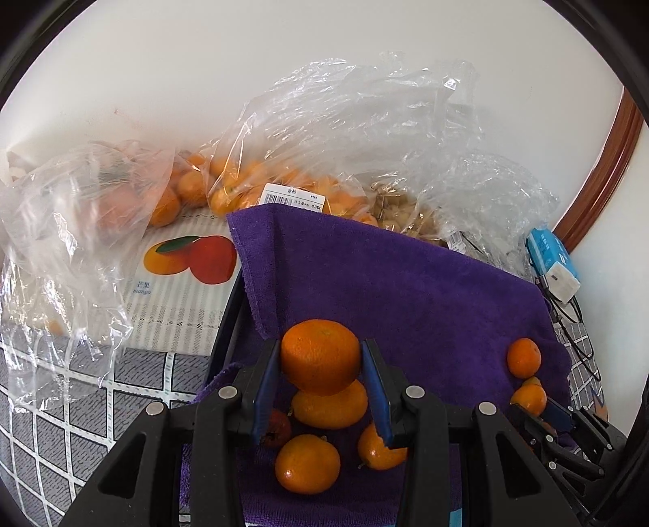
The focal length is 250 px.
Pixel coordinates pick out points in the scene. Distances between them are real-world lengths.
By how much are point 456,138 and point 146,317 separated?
357 millimetres

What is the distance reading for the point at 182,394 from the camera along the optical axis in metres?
0.12

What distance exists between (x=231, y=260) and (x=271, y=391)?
0.448 feet

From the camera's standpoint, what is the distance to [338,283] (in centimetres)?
19.7

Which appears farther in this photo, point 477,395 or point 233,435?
point 477,395

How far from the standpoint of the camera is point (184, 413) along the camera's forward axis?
6.7 centimetres

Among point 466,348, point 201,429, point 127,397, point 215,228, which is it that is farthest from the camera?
point 215,228

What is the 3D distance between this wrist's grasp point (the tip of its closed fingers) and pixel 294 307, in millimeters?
51

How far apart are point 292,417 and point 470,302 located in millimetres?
202

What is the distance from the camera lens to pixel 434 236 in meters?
0.23

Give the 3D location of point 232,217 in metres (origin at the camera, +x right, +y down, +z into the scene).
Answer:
(-0.065, -0.047, 0.172)

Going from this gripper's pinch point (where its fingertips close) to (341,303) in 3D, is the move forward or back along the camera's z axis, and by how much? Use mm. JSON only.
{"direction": "forward", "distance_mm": 57}

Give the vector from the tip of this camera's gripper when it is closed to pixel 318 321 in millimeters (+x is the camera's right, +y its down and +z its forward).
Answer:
(-1, -16, -15)

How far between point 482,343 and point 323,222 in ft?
0.60

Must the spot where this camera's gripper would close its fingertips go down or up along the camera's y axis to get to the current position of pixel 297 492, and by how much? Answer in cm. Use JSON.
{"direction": "down", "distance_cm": 6.8}

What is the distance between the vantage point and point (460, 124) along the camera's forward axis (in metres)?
0.22

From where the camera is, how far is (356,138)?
0.22m

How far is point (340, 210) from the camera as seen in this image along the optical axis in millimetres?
211

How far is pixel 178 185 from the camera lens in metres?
0.20

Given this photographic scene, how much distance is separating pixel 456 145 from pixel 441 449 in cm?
30.6

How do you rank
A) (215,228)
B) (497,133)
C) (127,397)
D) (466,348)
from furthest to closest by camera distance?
(497,133)
(215,228)
(466,348)
(127,397)

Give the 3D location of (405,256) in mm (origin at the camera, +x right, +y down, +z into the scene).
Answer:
(73, -21, 208)

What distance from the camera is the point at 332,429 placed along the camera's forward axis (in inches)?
4.96

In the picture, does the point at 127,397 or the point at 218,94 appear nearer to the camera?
the point at 127,397

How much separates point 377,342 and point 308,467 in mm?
103

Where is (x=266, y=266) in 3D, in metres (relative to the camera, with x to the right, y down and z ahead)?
(-0.035, -0.010, 0.159)

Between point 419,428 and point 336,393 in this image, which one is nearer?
point 419,428
